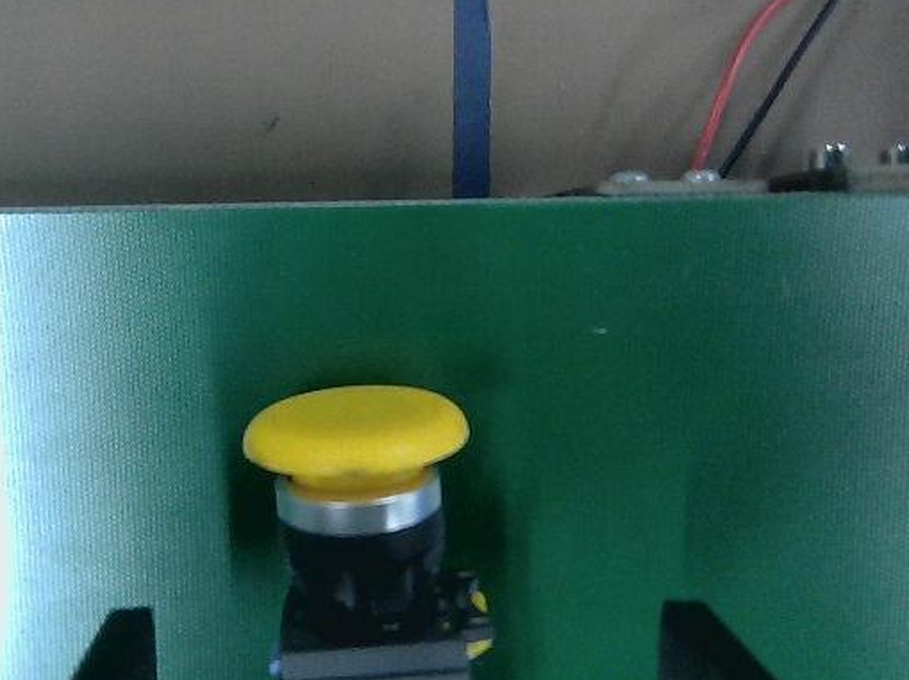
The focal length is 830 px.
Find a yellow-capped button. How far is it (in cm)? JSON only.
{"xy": [356, 441], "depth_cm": 14.5}
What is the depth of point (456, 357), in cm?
16.6
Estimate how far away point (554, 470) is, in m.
0.168
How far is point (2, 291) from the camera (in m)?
0.166
